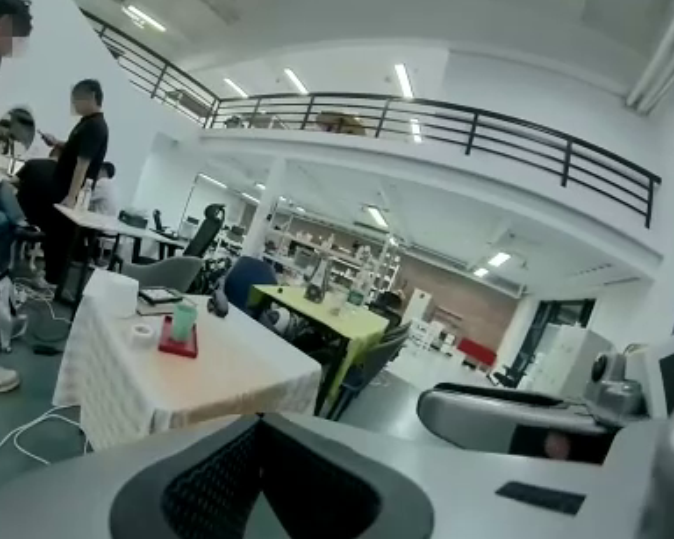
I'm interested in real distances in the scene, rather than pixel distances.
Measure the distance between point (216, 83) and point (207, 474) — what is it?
21.876ft

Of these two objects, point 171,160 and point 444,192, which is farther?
point 171,160

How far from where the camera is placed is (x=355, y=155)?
11.877 ft

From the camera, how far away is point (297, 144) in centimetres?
395.5

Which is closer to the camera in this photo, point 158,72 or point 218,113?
point 158,72

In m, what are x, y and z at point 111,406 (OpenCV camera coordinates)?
(-0.506, 0.326, 0.421)

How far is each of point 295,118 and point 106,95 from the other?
3.064m

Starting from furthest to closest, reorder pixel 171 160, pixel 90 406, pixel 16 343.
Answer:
pixel 171 160
pixel 16 343
pixel 90 406

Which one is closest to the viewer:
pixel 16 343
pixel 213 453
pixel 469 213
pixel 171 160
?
pixel 213 453

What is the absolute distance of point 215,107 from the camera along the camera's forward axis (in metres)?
4.733

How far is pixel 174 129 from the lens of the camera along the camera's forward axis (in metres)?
4.218

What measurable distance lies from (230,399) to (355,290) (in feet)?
3.440

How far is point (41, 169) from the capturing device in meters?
1.205

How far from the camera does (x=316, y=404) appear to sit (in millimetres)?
1252

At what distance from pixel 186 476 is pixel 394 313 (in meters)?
3.430

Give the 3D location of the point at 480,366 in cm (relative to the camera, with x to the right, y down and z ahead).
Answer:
(354.0, 223.1, 619.4)

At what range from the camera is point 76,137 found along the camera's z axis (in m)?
1.141

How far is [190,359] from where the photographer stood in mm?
549

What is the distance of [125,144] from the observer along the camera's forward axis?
234.7 cm

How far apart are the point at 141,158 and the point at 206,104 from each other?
2.935m

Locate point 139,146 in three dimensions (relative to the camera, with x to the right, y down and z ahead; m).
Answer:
(-2.338, -1.616, 2.535)

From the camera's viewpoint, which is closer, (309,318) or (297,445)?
(297,445)

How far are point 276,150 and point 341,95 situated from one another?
4.509ft
